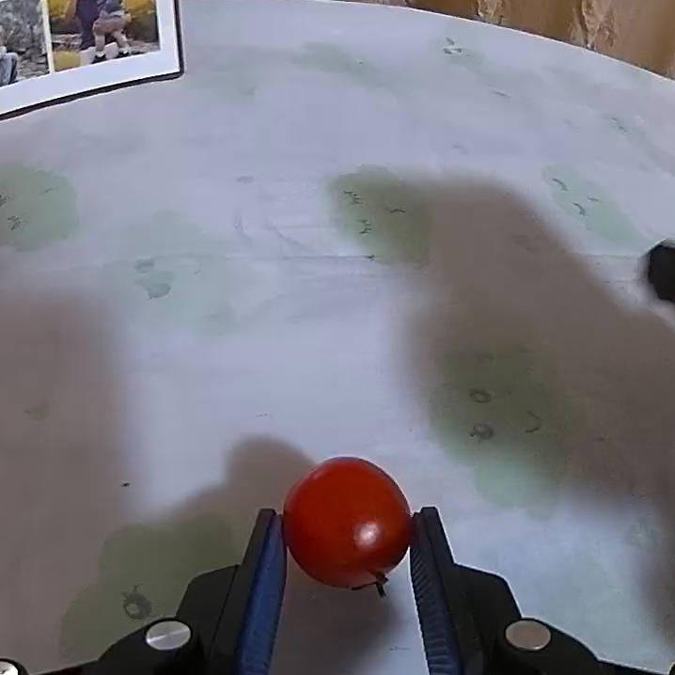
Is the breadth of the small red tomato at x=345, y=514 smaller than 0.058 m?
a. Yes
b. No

a. Yes

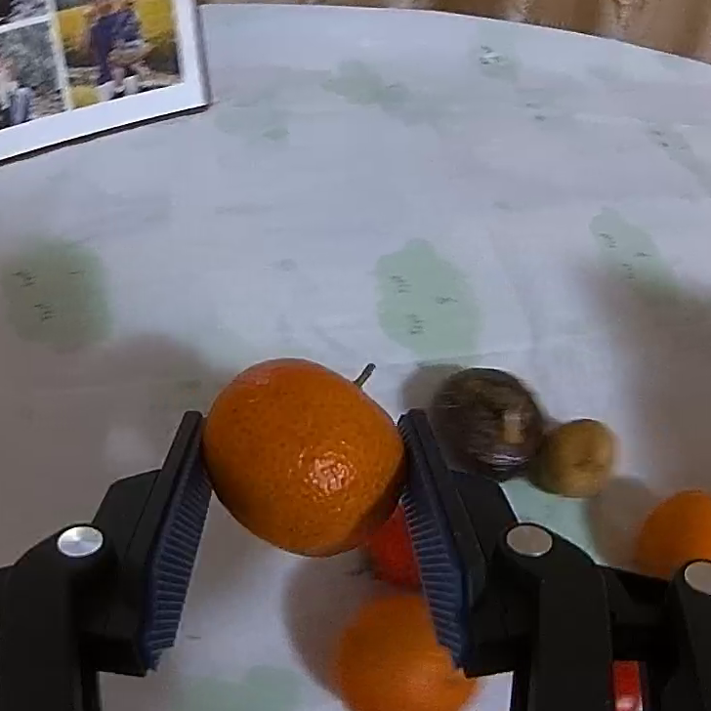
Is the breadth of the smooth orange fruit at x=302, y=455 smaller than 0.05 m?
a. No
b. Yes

b. Yes

